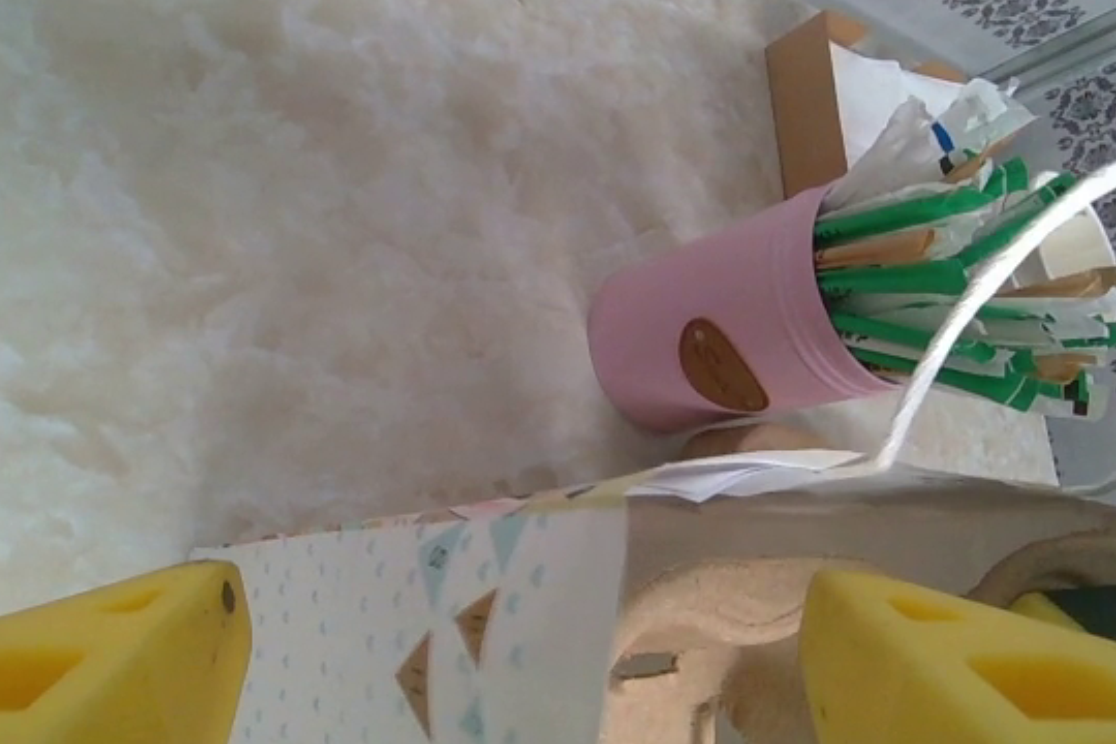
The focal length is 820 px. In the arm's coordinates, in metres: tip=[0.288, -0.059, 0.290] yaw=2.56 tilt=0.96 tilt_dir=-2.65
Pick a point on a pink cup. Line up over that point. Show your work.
Pink cup: at (714, 331)
Going straight down, the gripper lands at: (113, 601)
Error right in the image ≈ 0.232 m
Error up in the image ≈ 0.126 m
Image right, in the arm's axes = (cos(yaw), sin(yaw)) = (cos(2.56), sin(2.56)) = (-0.836, 0.549)
Image up, in the arm's axes = (-sin(yaw), cos(yaw)) = (-0.549, -0.836)
Move = error right × image right + error up × image up = 0.232 × (-0.836, 0.549) + 0.126 × (-0.549, -0.836) = (-0.263, 0.022) m
Target = tip + move = (0.288, -0.059) + (-0.263, 0.022) = (0.025, -0.037) m
Distance to move = √((-0.263)² + 0.022²) = 0.264 m
Lined up already (within 0.02 m)? 0.264 ≥ 0.02, so no
